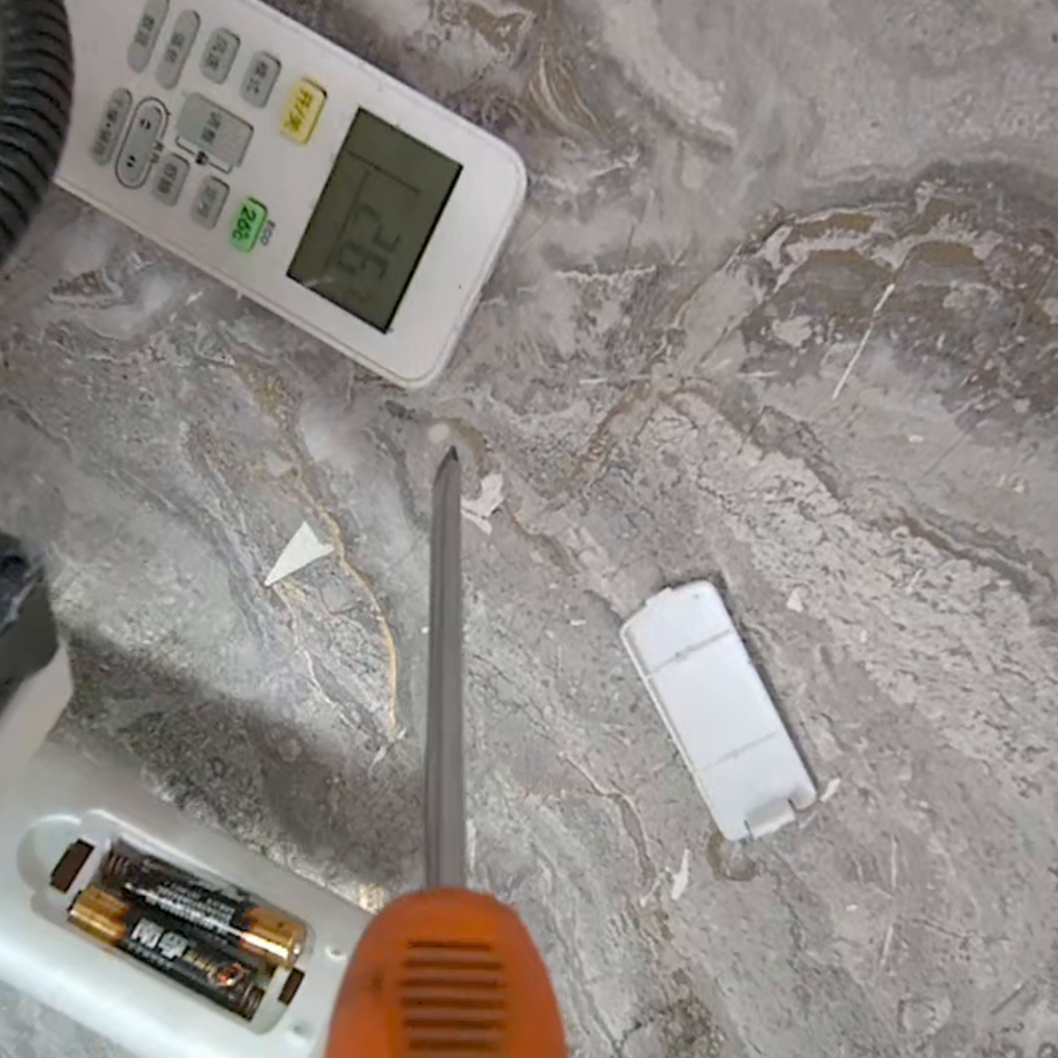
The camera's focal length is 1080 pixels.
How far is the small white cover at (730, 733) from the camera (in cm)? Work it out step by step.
Real span ≈ 6.3 cm
Edges: (660, 590), (777, 828)
Span in the image = √((777 - 660)² + (828 - 590)²) = 265 px
Distance from the camera = focal length · real span / span in the image = 1080 · 6.3 / 265 = 25.7 cm
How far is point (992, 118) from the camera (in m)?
0.235
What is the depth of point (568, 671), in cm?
27.1
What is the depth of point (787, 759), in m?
0.264
